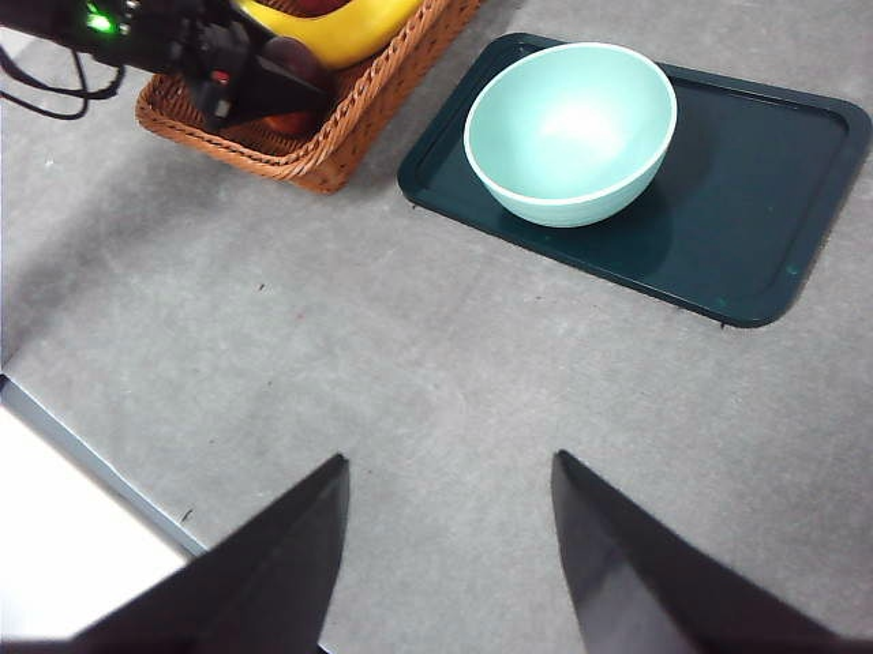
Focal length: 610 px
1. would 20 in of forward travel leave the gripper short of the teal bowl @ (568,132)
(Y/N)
N
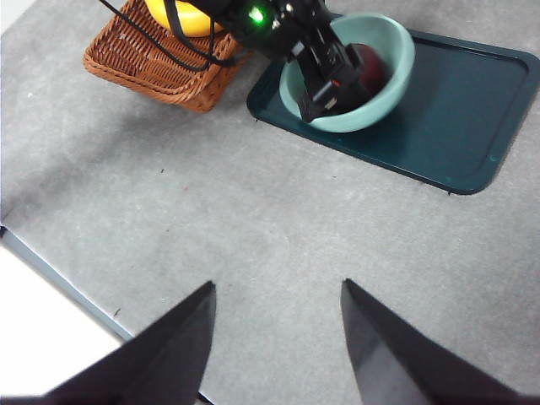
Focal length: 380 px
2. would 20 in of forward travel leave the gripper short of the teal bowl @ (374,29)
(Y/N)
N
